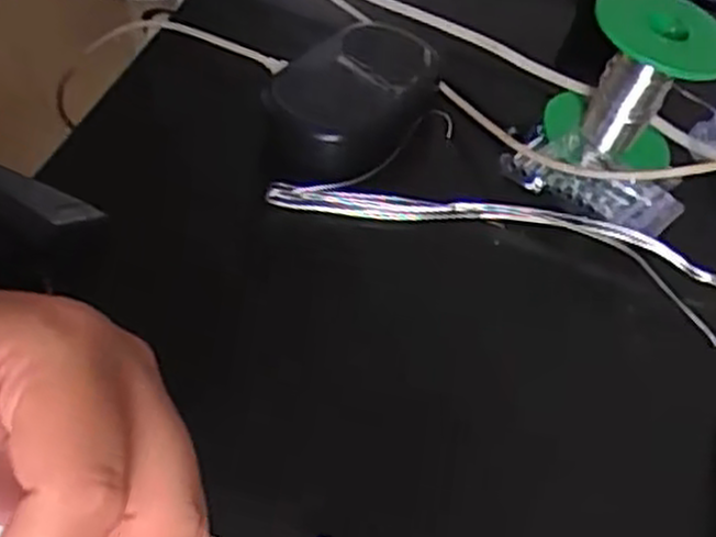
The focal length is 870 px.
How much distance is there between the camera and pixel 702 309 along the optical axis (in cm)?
38.6

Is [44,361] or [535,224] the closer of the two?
[44,361]

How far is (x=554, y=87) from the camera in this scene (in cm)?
45.6

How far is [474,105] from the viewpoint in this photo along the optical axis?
1.452 feet

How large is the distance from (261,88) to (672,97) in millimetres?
202

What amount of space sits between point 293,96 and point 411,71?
0.201 ft

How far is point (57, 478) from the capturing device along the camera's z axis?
0.626ft

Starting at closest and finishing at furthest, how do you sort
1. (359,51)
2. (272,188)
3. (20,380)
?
(20,380)
(272,188)
(359,51)

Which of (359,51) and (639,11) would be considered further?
(359,51)

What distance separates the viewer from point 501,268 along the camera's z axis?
401 millimetres

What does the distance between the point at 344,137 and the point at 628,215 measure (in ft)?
0.46

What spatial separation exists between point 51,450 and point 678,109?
1.146 feet

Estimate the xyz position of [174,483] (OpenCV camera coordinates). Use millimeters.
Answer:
(-44, 52, 213)

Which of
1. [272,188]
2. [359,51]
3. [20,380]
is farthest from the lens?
[359,51]

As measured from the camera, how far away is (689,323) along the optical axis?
37.7 centimetres

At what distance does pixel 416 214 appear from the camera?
40.5 cm

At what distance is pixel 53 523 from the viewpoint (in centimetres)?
18.9

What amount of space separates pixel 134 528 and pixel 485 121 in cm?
28.8

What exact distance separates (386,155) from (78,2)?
1066 mm

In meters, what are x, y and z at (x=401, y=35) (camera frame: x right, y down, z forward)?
(0.023, -0.122, 0.454)

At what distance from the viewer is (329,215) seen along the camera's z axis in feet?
1.31

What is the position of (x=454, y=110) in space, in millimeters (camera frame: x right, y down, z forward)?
(49, -81, 442)

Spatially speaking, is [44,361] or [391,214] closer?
[44,361]
